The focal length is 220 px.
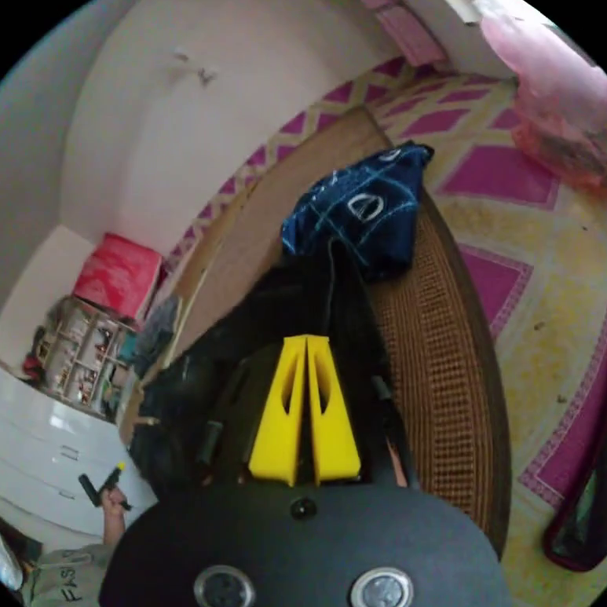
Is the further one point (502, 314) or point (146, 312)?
point (146, 312)

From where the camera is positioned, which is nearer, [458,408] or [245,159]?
[458,408]

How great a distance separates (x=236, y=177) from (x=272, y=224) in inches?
63.09

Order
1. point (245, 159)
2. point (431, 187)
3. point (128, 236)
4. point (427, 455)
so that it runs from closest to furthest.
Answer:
point (427, 455) < point (431, 187) < point (245, 159) < point (128, 236)

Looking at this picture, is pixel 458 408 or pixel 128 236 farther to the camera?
pixel 128 236

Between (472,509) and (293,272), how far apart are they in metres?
0.433

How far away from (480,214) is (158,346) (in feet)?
4.282

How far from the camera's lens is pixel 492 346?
0.183 meters

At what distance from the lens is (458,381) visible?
0.627 ft

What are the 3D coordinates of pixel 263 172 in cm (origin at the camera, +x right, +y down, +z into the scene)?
(-37.1, -121.6, 189.1)

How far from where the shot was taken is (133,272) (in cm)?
273.7

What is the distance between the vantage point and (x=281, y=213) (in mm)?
810

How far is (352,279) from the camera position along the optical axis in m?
0.326

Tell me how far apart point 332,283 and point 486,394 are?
253 millimetres

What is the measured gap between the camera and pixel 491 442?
0.134m

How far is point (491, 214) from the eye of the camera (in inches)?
10.16

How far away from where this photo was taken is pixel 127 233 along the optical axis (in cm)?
268.5

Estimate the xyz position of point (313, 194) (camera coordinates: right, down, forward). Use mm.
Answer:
(23, -276, 535)

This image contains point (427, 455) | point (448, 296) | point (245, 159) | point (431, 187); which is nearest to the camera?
point (427, 455)

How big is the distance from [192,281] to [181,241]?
1790 millimetres

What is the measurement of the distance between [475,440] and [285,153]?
2148 mm

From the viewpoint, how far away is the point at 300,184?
2.839 ft

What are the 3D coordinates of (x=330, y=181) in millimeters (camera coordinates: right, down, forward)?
(63, -304, 518)
